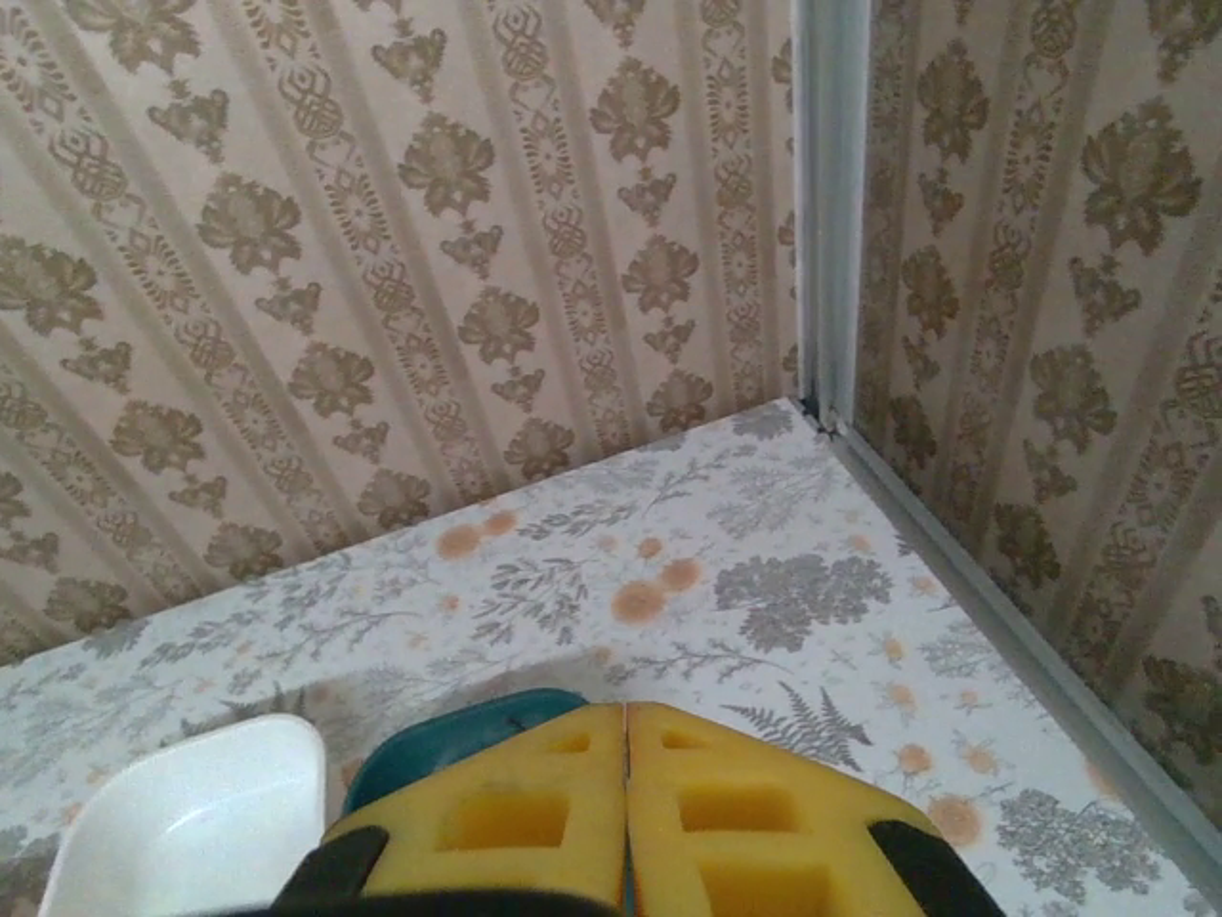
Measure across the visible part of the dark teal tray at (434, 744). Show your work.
Actual span ≈ 12.9 cm
Edge pixels: (353, 781), (553, 690)
Apparent span = √((553 − 353)² + (781 − 690)²) = 220 px
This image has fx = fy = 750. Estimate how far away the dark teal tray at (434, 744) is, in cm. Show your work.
Distance = focal length × actual span ÷ apparent span = 750 × 12.9 ÷ 220 = 44.0 cm
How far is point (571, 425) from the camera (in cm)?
69.8
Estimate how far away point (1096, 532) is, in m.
0.459
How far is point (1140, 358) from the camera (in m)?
0.383
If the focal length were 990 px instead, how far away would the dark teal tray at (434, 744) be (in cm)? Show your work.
Distance = focal length × actual span ÷ apparent span = 990 × 12.9 ÷ 220 = 58.0 cm
